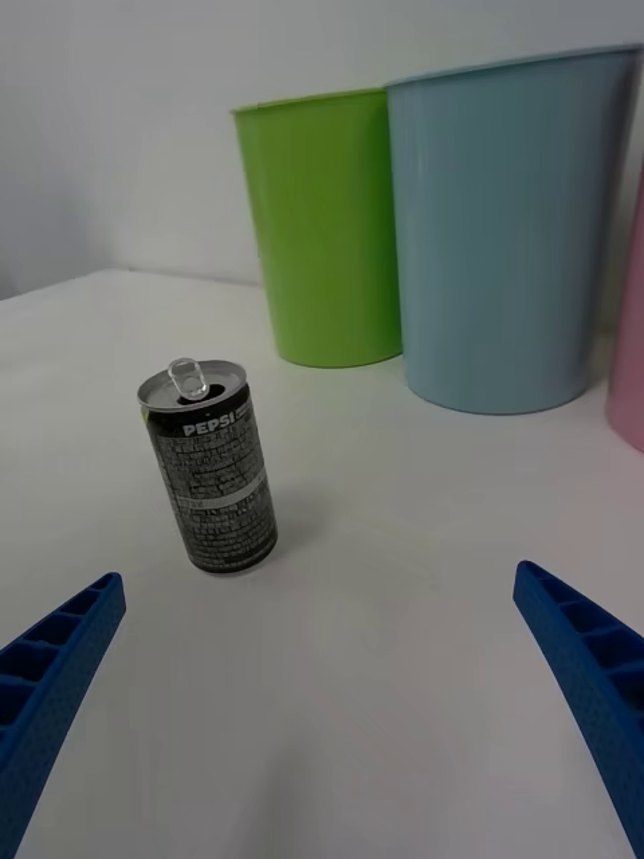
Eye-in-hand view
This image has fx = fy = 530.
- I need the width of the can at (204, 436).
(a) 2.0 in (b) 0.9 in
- a
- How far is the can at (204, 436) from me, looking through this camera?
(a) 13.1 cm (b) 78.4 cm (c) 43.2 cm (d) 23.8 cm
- d
